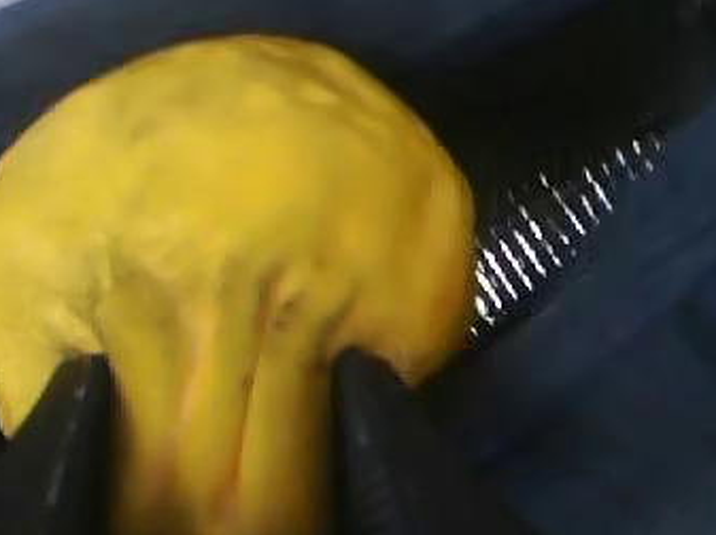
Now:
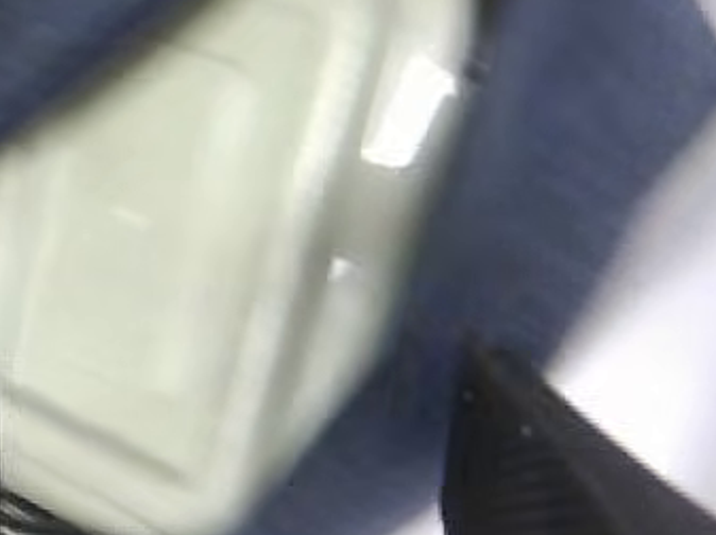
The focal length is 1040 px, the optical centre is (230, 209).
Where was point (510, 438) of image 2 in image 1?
on the gripper
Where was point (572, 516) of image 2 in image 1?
on the gripper
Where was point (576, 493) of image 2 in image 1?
on the gripper
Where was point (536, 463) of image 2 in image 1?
on the gripper
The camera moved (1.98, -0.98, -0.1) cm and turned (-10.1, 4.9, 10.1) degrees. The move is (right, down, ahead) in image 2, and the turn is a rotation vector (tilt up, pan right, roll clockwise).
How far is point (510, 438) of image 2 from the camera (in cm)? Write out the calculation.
Same point in image 1: it moves with the camera, so can't triangulate
Depth by eye ≈ 9.9 cm
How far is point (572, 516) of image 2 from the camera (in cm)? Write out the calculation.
Same point in image 1: it moves with the camera, so can't triangulate
Depth by eye ≈ 8.7 cm
